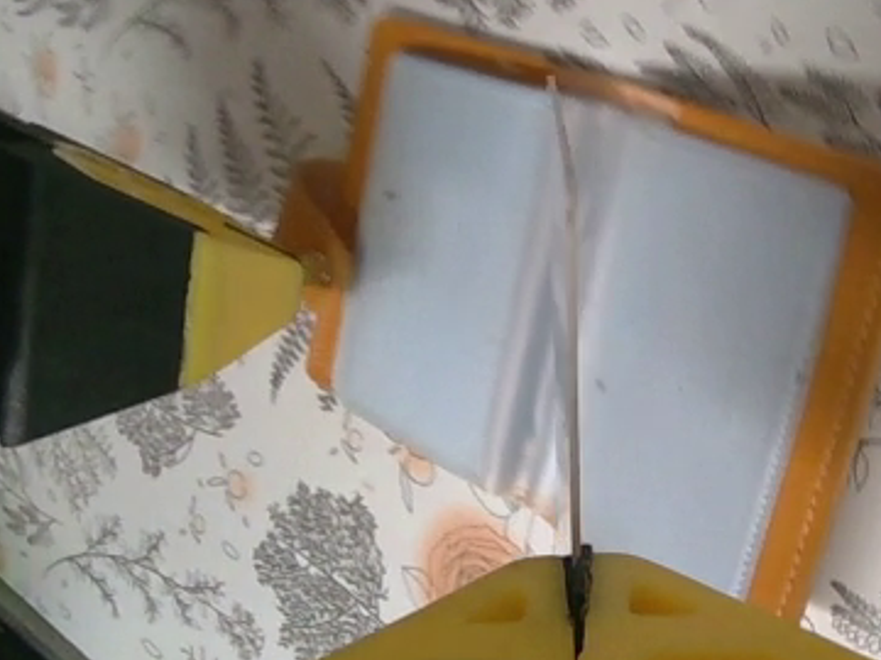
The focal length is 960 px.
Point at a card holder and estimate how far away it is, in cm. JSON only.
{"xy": [742, 255], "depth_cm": 19.6}
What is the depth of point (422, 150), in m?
0.24
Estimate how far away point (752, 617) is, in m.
0.08
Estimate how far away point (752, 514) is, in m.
0.19
